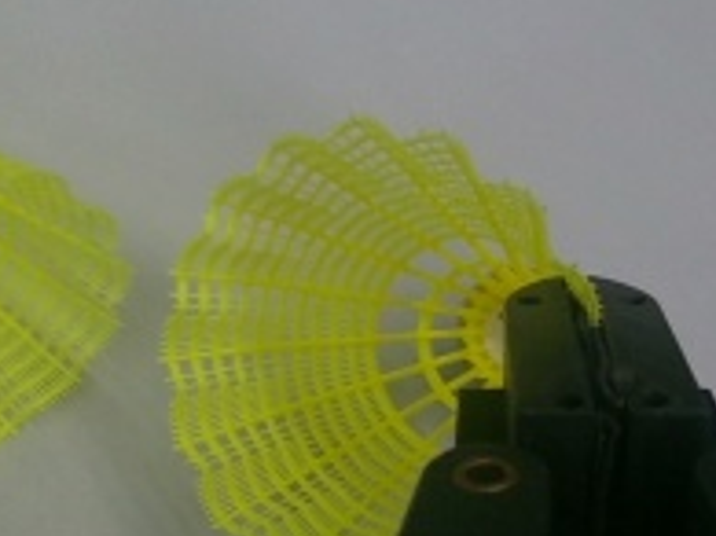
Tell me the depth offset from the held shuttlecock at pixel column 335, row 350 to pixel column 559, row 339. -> -4.7 centimetres
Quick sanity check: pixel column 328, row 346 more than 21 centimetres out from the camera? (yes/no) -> no
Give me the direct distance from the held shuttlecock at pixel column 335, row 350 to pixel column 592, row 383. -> 6.4 centimetres
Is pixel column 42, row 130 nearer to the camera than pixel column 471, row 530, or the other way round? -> pixel column 471, row 530
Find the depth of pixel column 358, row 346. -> 14.3 centimetres
